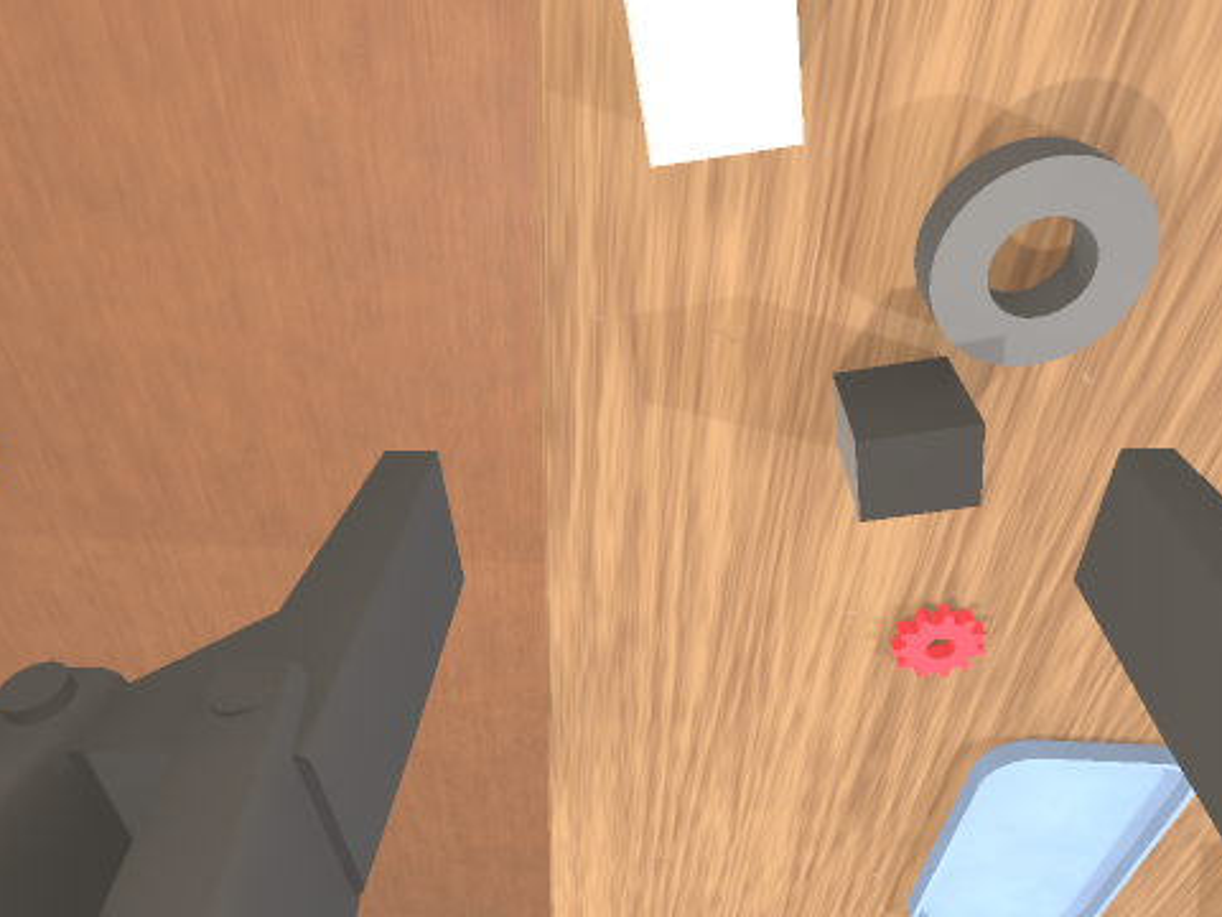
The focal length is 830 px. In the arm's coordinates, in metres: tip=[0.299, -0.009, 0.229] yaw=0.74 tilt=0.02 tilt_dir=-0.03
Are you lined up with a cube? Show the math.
Cube: pixel (716, 77)
Spot straight below the gripper: (707, 122)
Offset right in the image ≈ 0.001 m
Offset up in the image ≈ 0.020 m
Image right, in the arm's axes = (cos(yaw), sin(yaw)) = (cos(0.74), sin(0.74)) = (0.738, 0.674)
Image up, in the arm's axes = (-sin(yaw), cos(yaw)) = (-0.674, 0.738)
Move = offset right * image right + offset up * image up = 0.001 * (0.738, 0.674) + 0.020 * (-0.674, 0.738) = (-0.013, 0.015) m
New position = tip + move = (0.299, -0.009) + (-0.013, 0.015) = (0.286, 0.006) m
Distance to move = sqrt((-0.013)^2 + 0.015^2) = 0.01985 m
Lined up (within 0.02 m)? 0.01985 < 0.02, so yes
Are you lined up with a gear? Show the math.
Gear: pixel (938, 627)
Spot straight below the gripper: (707, 122)
Offset right in the image ≈ 0.101 m
Offset up in the image ≈ -0.204 m
Image right, in the arm's axes = (cos(yaw), sin(yaw)) = (cos(0.74), sin(0.74)) = (0.738, 0.674)
Image up, in the arm's axes = (-sin(yaw), cos(yaw)) = (-0.674, 0.738)
Move = offset right * image right + offset up * image up = 0.101 * (0.738, 0.674) + (-0.204) * (-0.674, 0.738) = (0.212, -0.082) m
New position = tip + move = (0.299, -0.009) + (0.212, -0.082) = (0.511, -0.091) m
Distance to move = sqrt(0.212^2 + (-0.082)^2) = 0.227 m
Lined up (within 0.02 m)? 0.227 >= 0.02, so no
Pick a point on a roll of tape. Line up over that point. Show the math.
Roll of tape: pixel (1073, 289)
Spot straight below the gripper: (707, 122)
Offset right in the image ≈ 0.113 m
Offset up in the image ≈ -0.047 m
Image right, in the arm's axes = (cos(yaw), sin(yaw)) = (cos(0.74), sin(0.74)) = (0.738, 0.674)
Image up, in the arm's axes = (-sin(yaw), cos(yaw)) = (-0.674, 0.738)
Move = offset right * image right + offset up * image up = 0.113 * (0.738, 0.674) + (-0.047) * (-0.674, 0.738) = (0.115, 0.041) m
New position = tip + move = (0.299, -0.009) + (0.115, 0.041) = (0.414, 0.032) m
Distance to move = sqrt(0.115^2 + 0.041^2) = 0.122 m
Lined up already (within 0.02 m)? 0.122 >= 0.02, so no
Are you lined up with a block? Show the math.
Block: pixel (910, 439)
Spot straight below the gripper: (707, 122)
Offset right in the image ≈ 0.061 m
Offset up in the image ≈ -0.083 m
Image right, in the arm's axes = (cos(yaw), sin(yaw)) = (cos(0.74), sin(0.74)) = (0.738, 0.674)
Image up, in the arm's axes = (-sin(yaw), cos(yaw)) = (-0.674, 0.738)
Move = offset right * image right + offset up * image up = 0.061 * (0.738, 0.674) + (-0.083) * (-0.674, 0.738) = (0.101, -0.020) m
New position = tip + move = (0.299, -0.009) + (0.101, -0.020) = (0.400, -0.029) m
Distance to move = sqrt(0.101^2 + (-0.020)^2) = 0.103 m
Lined up (within 0.02 m)? 0.103 >= 0.02, so no
